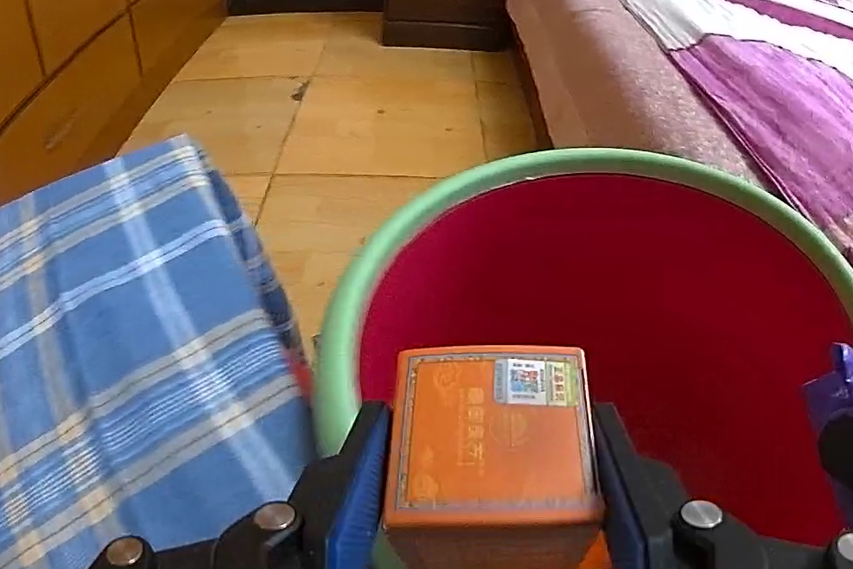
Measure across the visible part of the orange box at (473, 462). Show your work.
Real size ~ 4.1 cm
Opposite edges: (389, 462), (593, 462)
Size in the image = 593 - 389 = 204 px
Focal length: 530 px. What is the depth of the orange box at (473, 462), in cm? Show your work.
Distance = focal length * real size / size in the image = 530 * 4.1 / 204 = 10.7 cm
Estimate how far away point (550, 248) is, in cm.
29.3
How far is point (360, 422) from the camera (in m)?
0.11
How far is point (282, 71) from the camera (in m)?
1.47
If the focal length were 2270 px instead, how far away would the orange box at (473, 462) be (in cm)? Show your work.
Distance = focal length * real size / size in the image = 2270 * 4.1 / 204 = 45.6 cm
